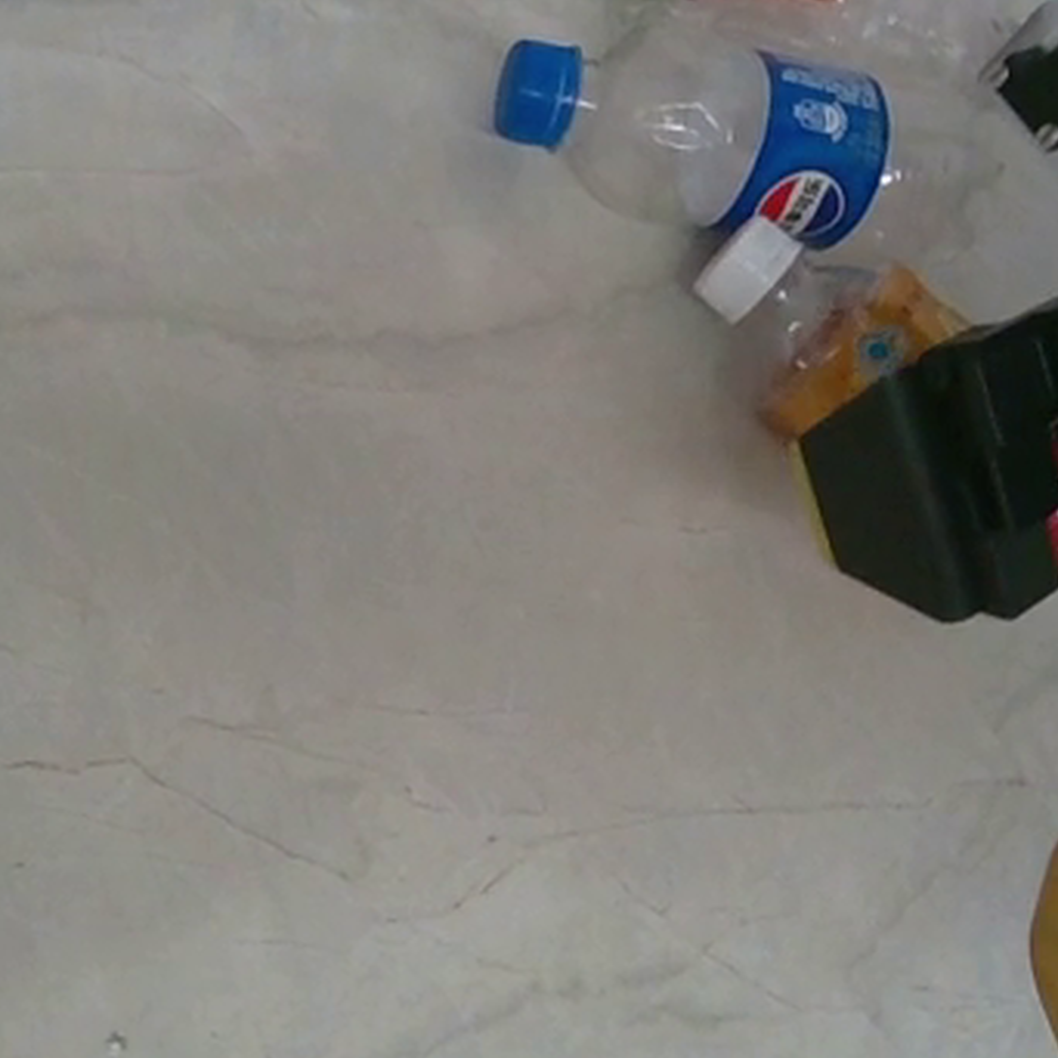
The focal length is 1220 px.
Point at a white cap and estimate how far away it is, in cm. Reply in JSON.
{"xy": [759, 255], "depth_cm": 35.9}
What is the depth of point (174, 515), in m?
0.31
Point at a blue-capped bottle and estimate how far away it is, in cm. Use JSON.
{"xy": [691, 131], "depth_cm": 35.3}
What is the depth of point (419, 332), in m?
0.35
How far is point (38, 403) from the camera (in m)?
0.31
